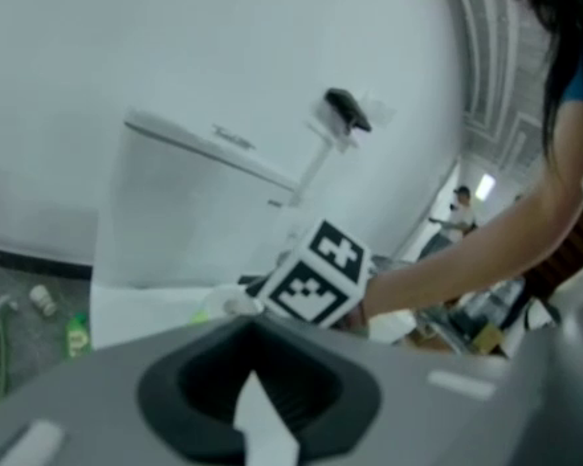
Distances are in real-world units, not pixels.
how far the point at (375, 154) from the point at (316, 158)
I get 52.9cm.
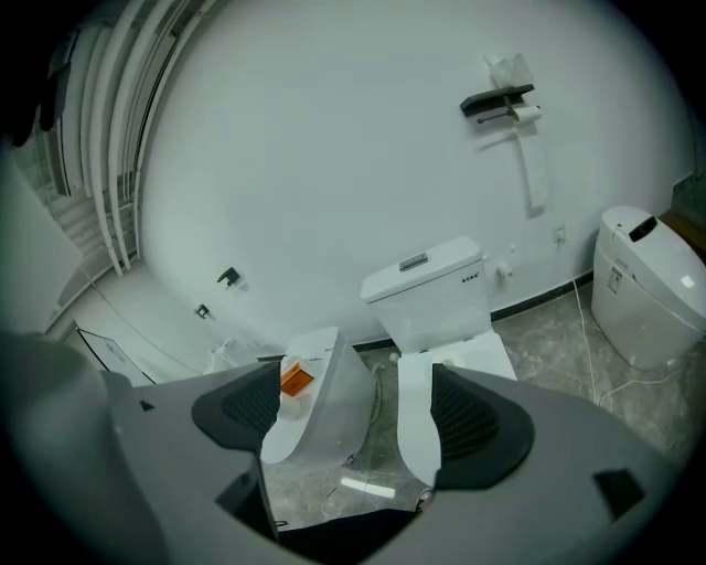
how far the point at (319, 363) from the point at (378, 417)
I get 52.7cm.
